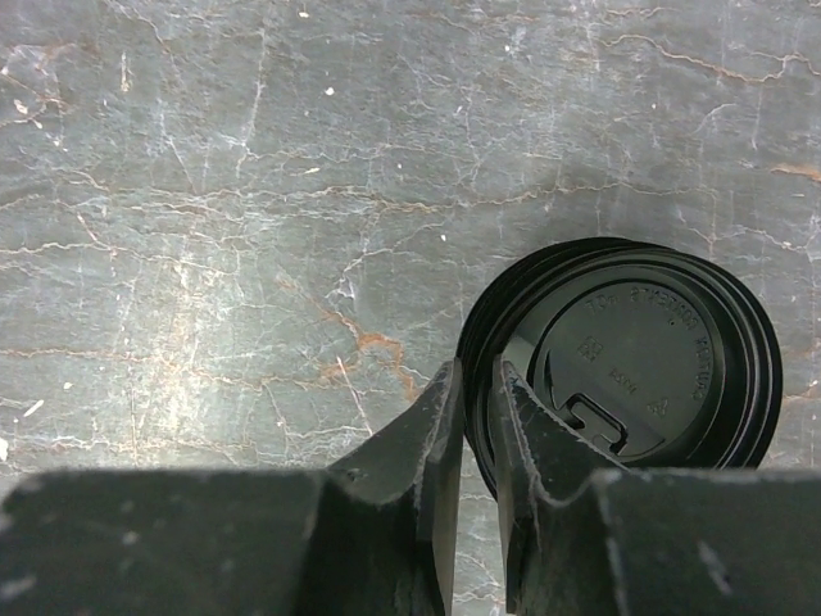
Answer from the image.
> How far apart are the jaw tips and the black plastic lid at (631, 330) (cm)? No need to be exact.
5
